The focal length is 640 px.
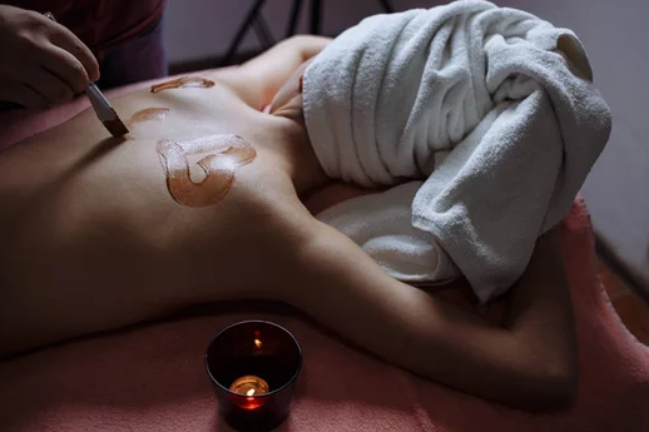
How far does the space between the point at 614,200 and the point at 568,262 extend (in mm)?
551

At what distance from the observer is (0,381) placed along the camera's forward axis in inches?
30.3

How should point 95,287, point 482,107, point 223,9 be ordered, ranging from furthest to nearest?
1. point 223,9
2. point 482,107
3. point 95,287

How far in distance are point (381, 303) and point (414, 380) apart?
0.11 meters

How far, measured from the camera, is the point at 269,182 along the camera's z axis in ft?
2.68

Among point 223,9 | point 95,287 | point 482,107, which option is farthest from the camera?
point 223,9

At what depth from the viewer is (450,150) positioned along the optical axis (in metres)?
0.91

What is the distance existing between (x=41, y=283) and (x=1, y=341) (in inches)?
3.7

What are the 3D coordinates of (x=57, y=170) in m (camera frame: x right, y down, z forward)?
(-0.32, -0.05, 0.77)

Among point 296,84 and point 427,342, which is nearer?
point 427,342

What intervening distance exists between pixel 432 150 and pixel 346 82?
0.52 ft

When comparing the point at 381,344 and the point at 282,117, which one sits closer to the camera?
the point at 381,344

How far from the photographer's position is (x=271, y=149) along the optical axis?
89cm

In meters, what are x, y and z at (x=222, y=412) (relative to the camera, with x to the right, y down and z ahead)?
(-0.12, 0.23, 0.75)

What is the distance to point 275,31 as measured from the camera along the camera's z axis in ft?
6.75

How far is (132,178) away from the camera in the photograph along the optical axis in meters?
0.78

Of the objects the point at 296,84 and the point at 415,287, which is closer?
the point at 415,287

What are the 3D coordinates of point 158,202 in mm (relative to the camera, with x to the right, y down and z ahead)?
(-199, -17, 768)

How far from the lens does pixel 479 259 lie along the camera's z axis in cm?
80

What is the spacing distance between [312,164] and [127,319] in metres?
0.34

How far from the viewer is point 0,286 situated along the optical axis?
2.33ft

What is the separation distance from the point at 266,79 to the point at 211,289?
0.42 meters

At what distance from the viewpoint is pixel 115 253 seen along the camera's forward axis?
29.2 inches
